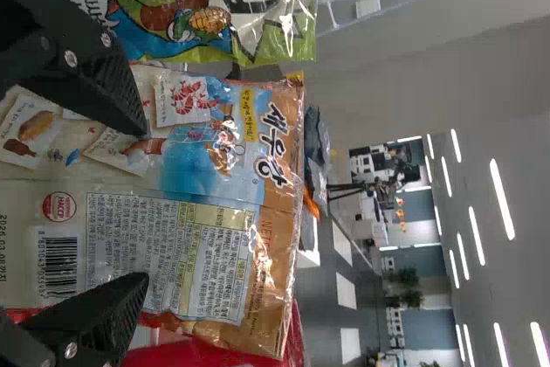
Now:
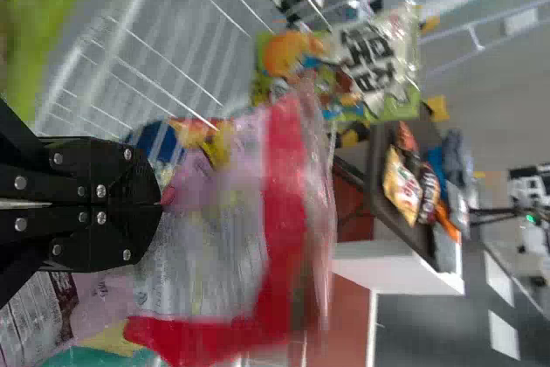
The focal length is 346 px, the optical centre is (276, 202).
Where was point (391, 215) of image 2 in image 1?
hidden
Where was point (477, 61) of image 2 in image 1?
[334, 40]
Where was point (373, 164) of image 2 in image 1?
hidden
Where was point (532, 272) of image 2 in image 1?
[365, 235]
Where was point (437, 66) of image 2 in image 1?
hidden
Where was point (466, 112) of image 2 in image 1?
[323, 90]
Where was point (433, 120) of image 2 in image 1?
hidden
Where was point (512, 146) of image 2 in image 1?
[359, 126]
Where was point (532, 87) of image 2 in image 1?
[377, 72]
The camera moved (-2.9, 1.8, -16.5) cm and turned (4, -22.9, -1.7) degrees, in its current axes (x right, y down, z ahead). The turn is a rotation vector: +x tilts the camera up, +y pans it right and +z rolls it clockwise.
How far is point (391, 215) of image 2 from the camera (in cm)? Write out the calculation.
Match in image 1: hidden, so can't triangulate
Depth: about 119.0 cm
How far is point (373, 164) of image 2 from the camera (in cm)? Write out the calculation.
Match in image 1: hidden, so can't triangulate
Depth: about 115.5 cm
